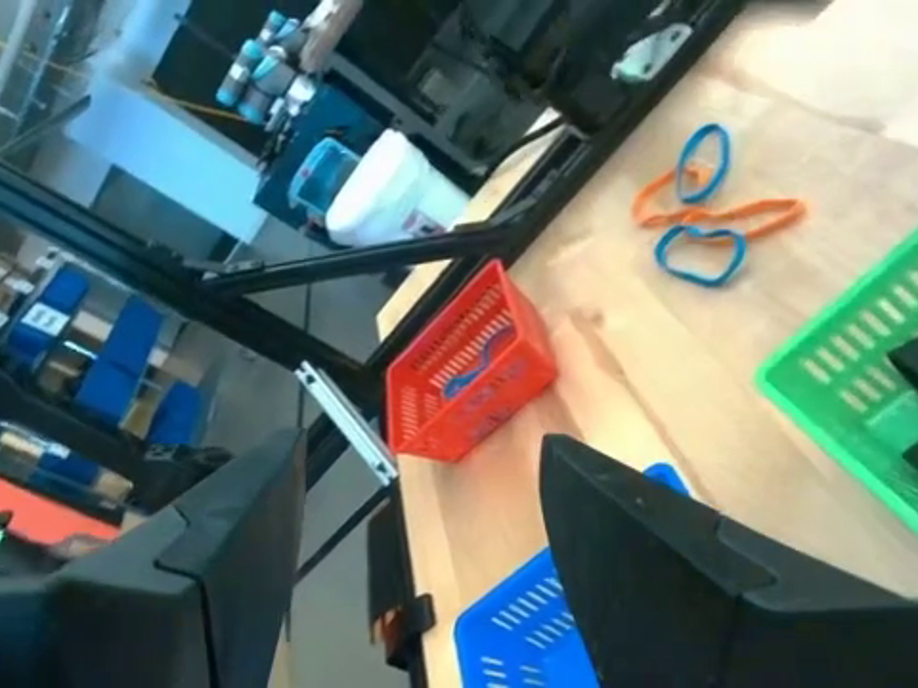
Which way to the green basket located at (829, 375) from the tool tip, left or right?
right
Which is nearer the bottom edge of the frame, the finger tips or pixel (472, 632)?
pixel (472, 632)
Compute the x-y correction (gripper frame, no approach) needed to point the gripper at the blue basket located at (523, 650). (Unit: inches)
3.0 inches right, 8.8 inches down
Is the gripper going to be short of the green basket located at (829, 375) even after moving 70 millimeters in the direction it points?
yes
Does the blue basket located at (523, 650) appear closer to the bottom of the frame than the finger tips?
yes
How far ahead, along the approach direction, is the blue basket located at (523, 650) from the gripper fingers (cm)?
16.6 centimeters
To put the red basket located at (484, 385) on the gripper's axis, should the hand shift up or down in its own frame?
down
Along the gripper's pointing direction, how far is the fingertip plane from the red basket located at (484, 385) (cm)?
31.9 centimeters
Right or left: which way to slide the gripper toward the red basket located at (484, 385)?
right
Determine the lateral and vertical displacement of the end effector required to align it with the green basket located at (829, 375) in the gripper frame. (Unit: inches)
7.3 inches right, 1.8 inches down
